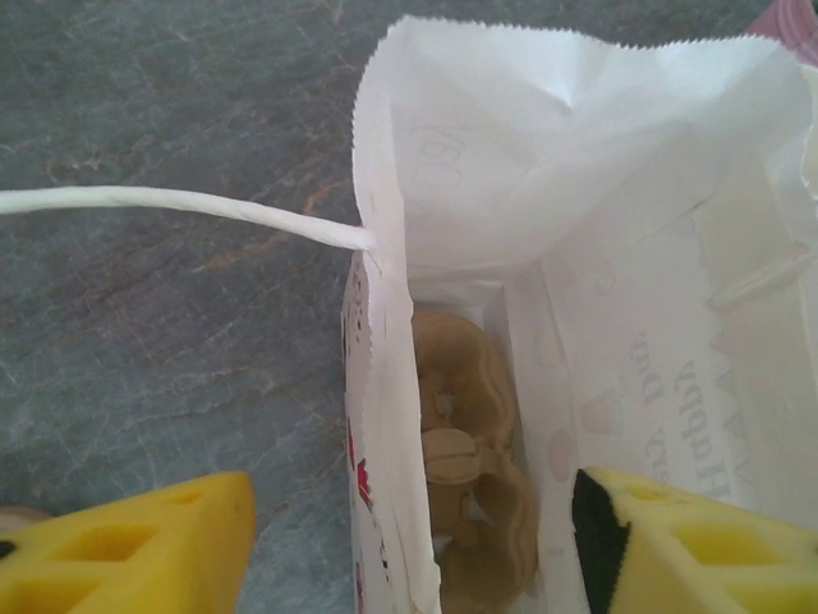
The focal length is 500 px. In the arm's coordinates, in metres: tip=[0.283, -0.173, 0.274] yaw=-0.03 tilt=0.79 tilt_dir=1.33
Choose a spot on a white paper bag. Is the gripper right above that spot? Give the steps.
White paper bag: at (592, 197)
Going straight down, the gripper lands at: (332, 477)
Offset right in the image ≈ 0.097 m
Offset up in the image ≈ 0.117 m
Image right, in the arm's axes = (cos(yaw), sin(yaw)) = (cos(-0.03), sin(-0.03)) = (1.000, -0.030)
Image up, in the arm's axes = (-sin(yaw), cos(yaw)) = (0.030, 1.000)
Move = offset right * image right + offset up * image up = 0.097 * (1.000, -0.030) + 0.117 * (0.030, 1.000) = (0.101, 0.114) m
Target = tip + move = (0.283, -0.173) + (0.101, 0.114) = (0.384, -0.059) m
Distance to move = sqrt(0.101^2 + 0.114^2) = 0.152 m
Lined up (within 0.02 m)? 0.152 >= 0.02, so no
